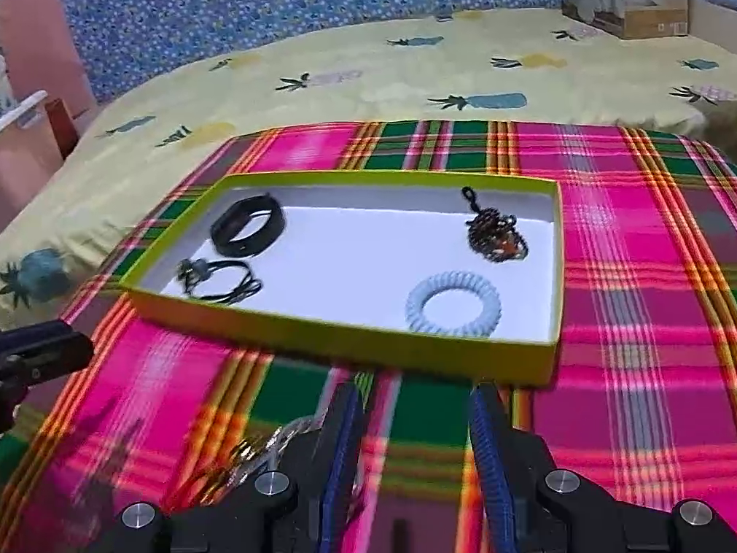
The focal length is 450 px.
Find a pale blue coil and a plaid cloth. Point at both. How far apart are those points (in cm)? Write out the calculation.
Pale blue coil: pixel (490, 313), depth ≈ 24.6 cm
Plaid cloth: pixel (705, 379), depth ≈ 20.1 cm
Gap in the image plane ≈ 12.0 cm
Depth gap = 24.6 - 20.1 = 4.5 cm
Straight-line distance = √(gap in the image plane² + depth gap²) = √(12.0² + 4.5²) = 12.8 cm
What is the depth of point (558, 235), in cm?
26.8
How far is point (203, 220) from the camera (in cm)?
34.6
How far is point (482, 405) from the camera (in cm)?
11.0
